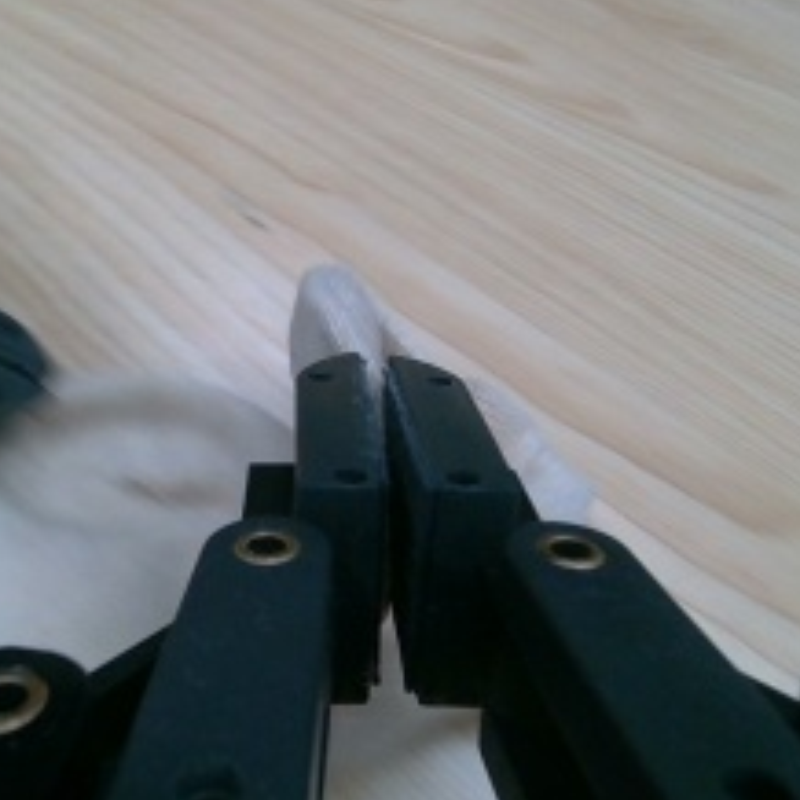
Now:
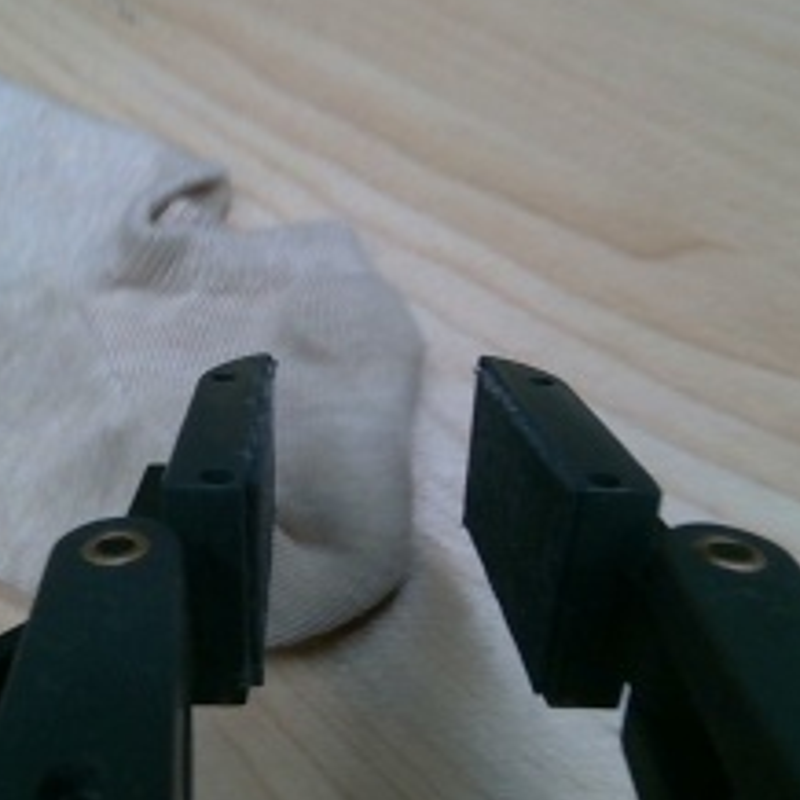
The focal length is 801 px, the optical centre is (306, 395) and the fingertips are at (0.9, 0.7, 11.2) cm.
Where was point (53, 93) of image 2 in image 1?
[183, 297]
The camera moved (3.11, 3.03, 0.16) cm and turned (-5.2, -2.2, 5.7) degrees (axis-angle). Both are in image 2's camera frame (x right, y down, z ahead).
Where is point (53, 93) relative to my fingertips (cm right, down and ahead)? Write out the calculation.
Match in image 1: (183, 297)
Lens distortion: small
With the camera's turn undone = (183, 297) rotated by (5.2, 2.2, -5.7) degrees = (200, 234)
Disparity in x = 200 − 53 = 147 px
Pixels from centre = 200 − 306 = -106 px
Depth = (focal length × move right − pixels from centre × move ahead) ÷ disparity = (801 × 3.11 − (-106) × 0.16) ÷ 147 = (2491.11 − (-16.96)) ÷ 147 = 2508.07 ÷ 147 = 17.1 cm
Right of the camera = (x − centre x) × depth ÷ focal length = (53 − 306) × 17.1 ÷ 801 = -5.4 cm
Down from the camera = (y − centre y) × depth ÷ focal length = (93 − 395) × 17.1 ÷ 801 = -6.4 cm
From the fingertips = (right, down, depth) − fingertips = (-5.4, -6.4, 17.1) − (0.9, 0.7, 11.2) = (-6.3, -7.1, 5.9) cm
Between the fingers? no
